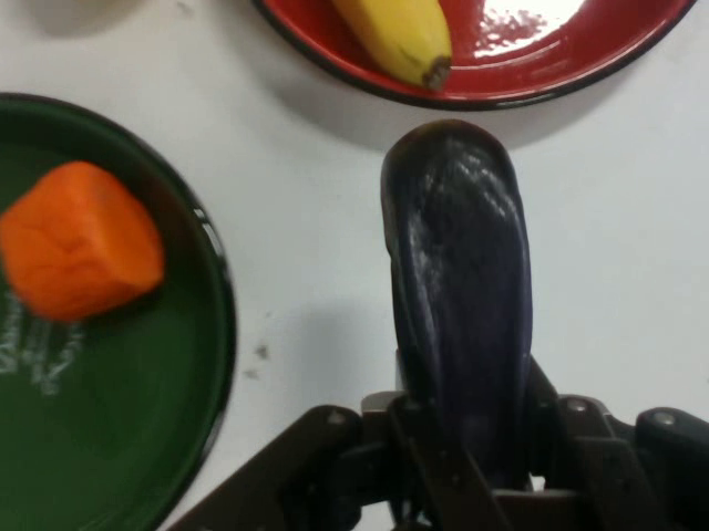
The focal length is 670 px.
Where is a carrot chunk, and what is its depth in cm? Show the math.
Pixel: (78, 253)
Opposite edges: (9, 283), (143, 206)
Size in pixels = √((143 − 9)² + (283 − 206)²) = 155 px
True size ≈ 6.6 cm
Depth = focal length × true size / size in pixels = 670 × 6.6 / 155 = 28.5 cm
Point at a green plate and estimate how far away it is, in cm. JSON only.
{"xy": [167, 388], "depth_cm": 30.9}
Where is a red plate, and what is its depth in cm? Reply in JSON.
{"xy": [555, 66], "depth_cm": 31.8}
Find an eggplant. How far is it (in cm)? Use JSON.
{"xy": [459, 299], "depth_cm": 15.3}
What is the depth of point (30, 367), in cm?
31.2
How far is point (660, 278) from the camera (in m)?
0.324
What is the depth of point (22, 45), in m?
0.337
